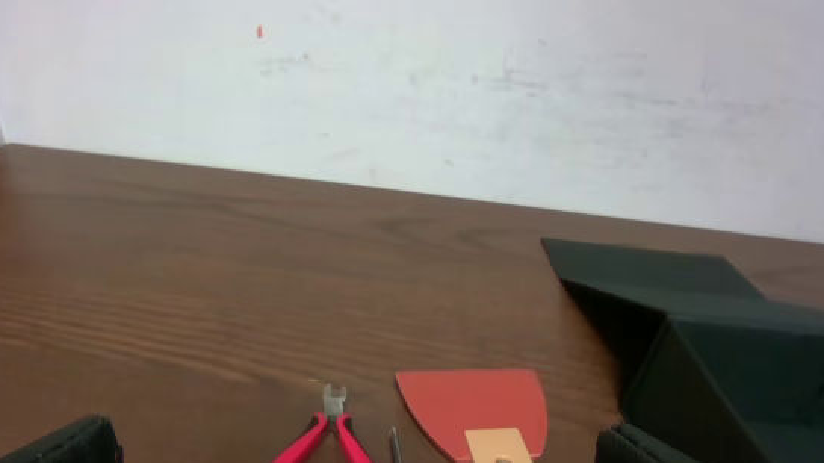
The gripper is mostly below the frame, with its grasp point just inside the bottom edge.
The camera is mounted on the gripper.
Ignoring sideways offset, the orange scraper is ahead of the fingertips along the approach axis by 6.6 in.
